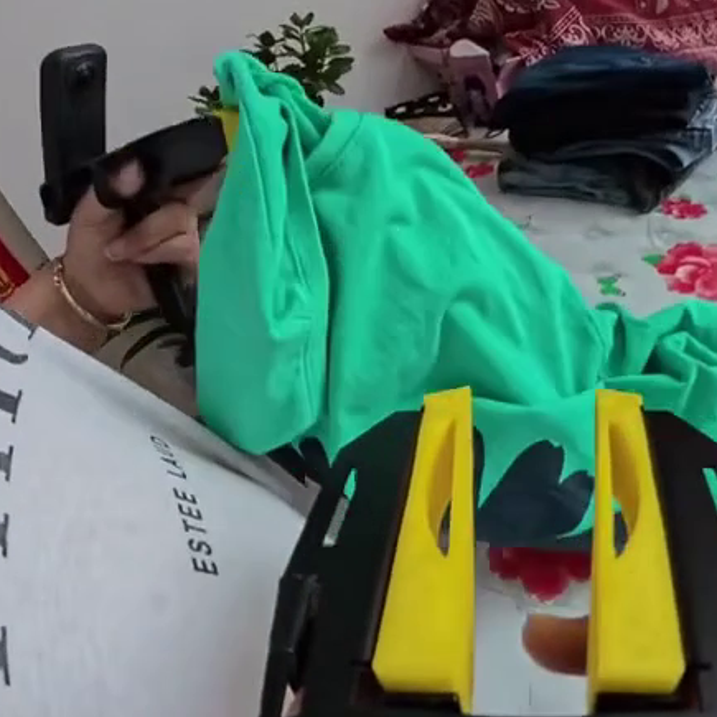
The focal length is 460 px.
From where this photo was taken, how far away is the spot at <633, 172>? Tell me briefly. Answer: The spot at <633, 172> is at a depth of 73.6 centimeters.
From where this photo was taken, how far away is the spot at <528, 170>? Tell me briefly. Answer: The spot at <528, 170> is at a depth of 94.2 centimeters.
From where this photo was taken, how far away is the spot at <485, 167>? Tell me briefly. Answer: The spot at <485, 167> is at a depth of 113.0 centimeters.
